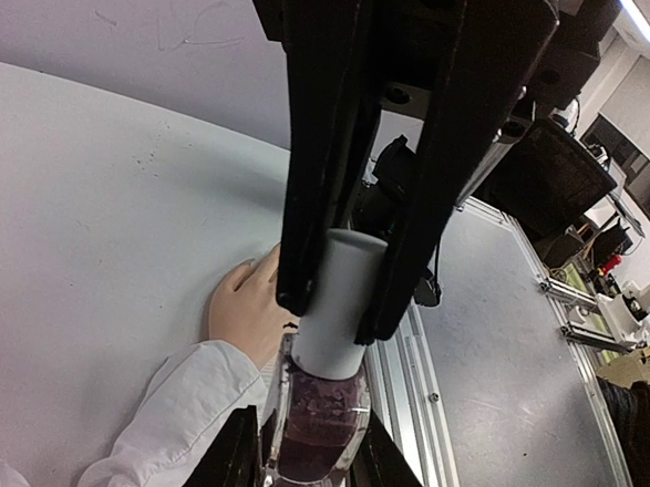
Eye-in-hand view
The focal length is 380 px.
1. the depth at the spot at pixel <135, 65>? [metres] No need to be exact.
Its depth is about 0.52 metres.
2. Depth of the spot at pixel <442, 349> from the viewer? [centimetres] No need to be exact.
Maybe 46 centimetres.
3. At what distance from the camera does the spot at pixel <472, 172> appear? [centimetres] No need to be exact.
That's 7 centimetres.
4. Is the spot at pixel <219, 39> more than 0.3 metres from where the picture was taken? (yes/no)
yes
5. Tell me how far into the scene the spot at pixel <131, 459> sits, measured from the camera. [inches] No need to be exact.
8 inches.
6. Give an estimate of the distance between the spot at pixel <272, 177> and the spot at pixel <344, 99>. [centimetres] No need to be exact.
50 centimetres or so.
